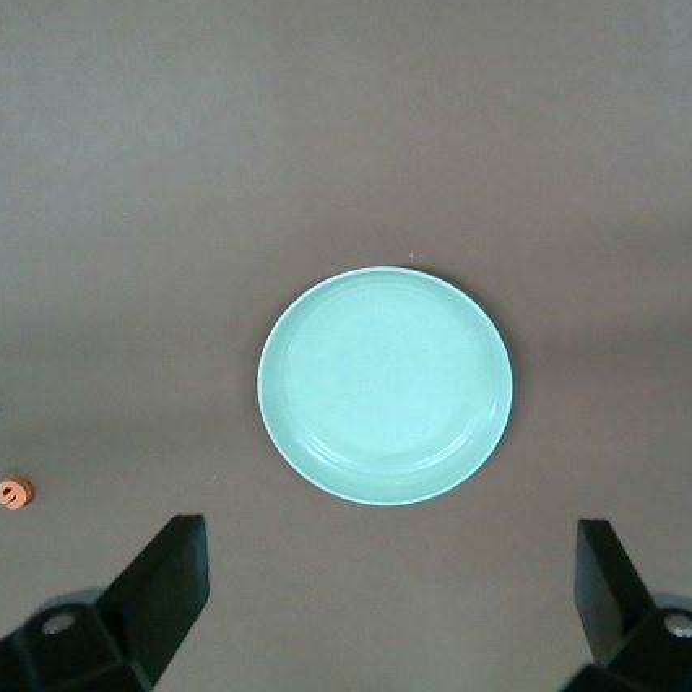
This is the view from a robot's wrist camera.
Operator: Robot self-check: advance 16 centimeters in gripper direction; still short of the blue plate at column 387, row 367?
Robot: Yes.
Operator: In order to align with the blue plate, should the arm translate left or right? Reply in plain English.
Robot: For the blue plate, it's left.
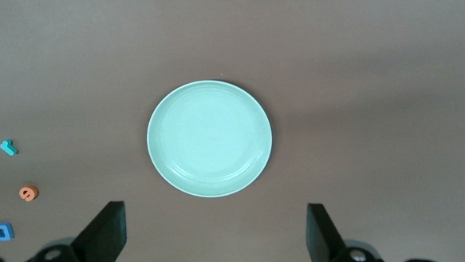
Operator: Robot self-check: advance 70 centimeters in gripper direction; still short of the blue plate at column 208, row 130?
Robot: No.
Operator: In order to align with the blue plate, should the arm translate left or right? Reply in plain English.
Robot: For the blue plate, it's left.
